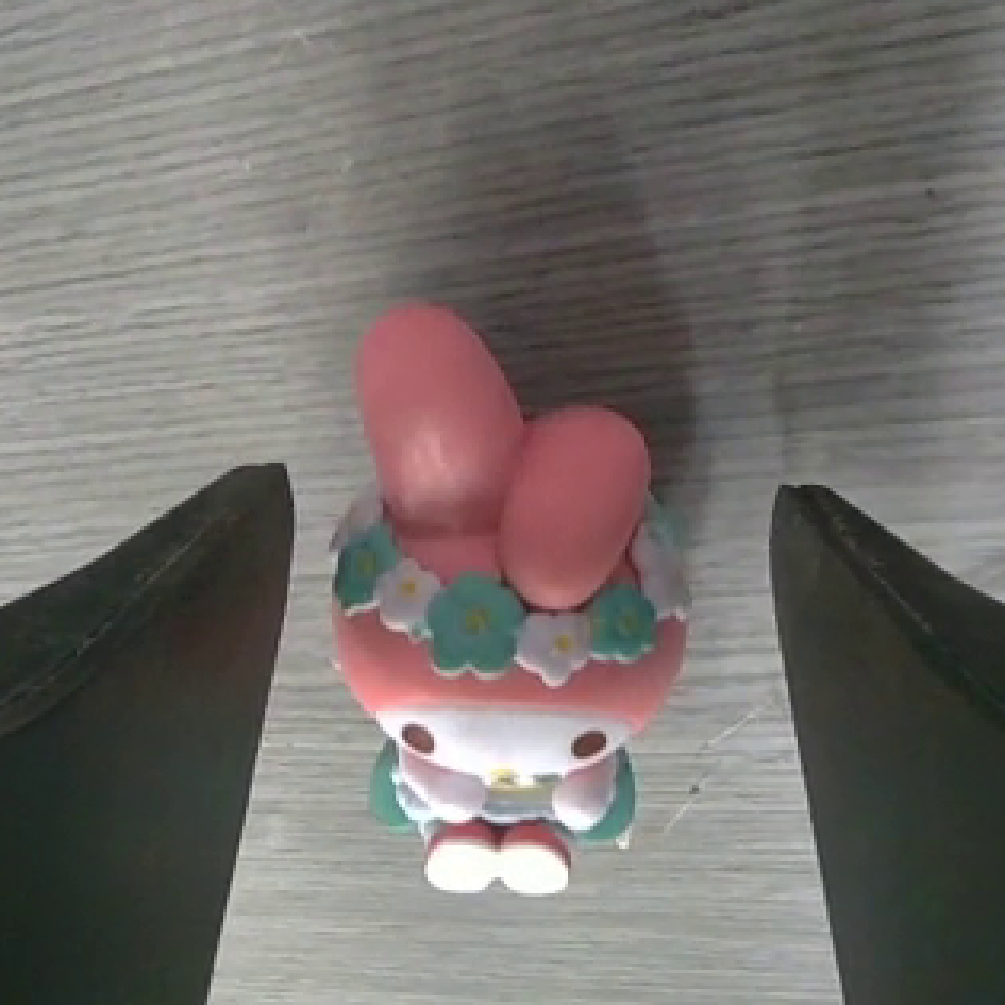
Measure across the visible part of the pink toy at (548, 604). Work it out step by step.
Physical size ≈ 4.0 cm
Endpoints: (337, 595), (685, 610)
Apparent size = √((685 − 337)² + (610 − 595)²) = 348 px
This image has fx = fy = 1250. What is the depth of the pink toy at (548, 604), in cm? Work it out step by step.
Depth = focal length × physical size / apparent size = 1250 × 4.0 / 348 = 14.4 cm
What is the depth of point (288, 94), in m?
0.148
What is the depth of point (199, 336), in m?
0.170
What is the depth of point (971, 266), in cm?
14.0
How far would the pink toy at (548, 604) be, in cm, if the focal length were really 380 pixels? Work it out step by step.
Depth = focal length × physical size / apparent size = 380 × 4.0 / 348 = 4.4 cm
